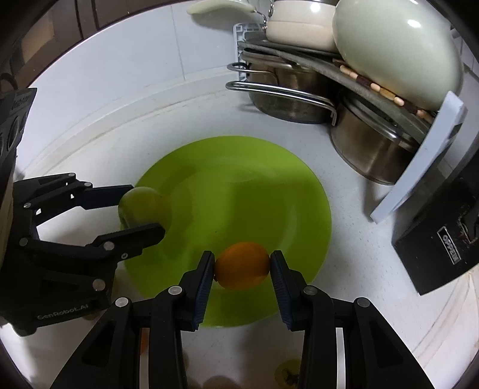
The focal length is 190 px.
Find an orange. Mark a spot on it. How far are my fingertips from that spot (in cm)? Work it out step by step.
Where the fingertips would meet: pixel (243, 256), depth ≈ 12.9 cm
Orange: pixel (242, 266), depth ≈ 10.8 cm
Forward = object depth - fingertip depth = 10.8 - 12.9 = -2.1 cm
Right of the fingertips ≈ -0.1 cm
Down from the fingertips ≈ 0.0 cm
Straight-line distance = √(forward² + right² + down²) = √((-2.1)² + (-0.1)² + 0.0²) = 2.1 cm
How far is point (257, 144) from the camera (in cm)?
22.7
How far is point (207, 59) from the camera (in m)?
0.311
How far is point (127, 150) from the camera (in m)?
0.277
